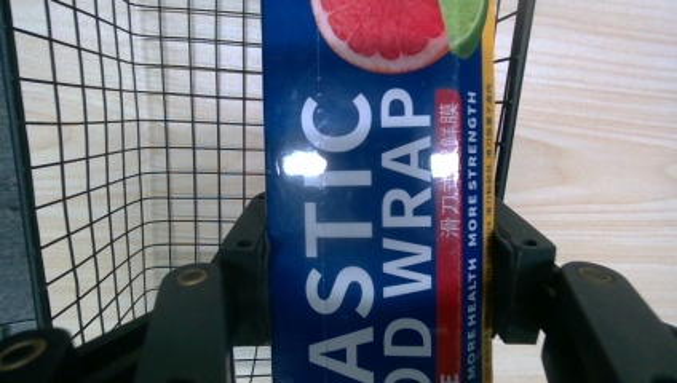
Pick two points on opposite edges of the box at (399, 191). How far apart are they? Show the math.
True size ~ 4.7 cm
Edge pixels: (267, 191), (490, 191)
Apparent size = 490 - 267 = 223 px
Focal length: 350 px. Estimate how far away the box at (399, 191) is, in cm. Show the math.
Depth = focal length * true size / apparent size = 350 * 4.7 / 223 = 7.4 cm
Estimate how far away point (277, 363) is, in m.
0.08
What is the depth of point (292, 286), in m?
0.07
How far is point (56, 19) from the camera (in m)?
0.16
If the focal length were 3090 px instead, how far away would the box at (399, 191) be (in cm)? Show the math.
Depth = focal length * true size / apparent size = 3090 * 4.7 / 223 = 65.1 cm
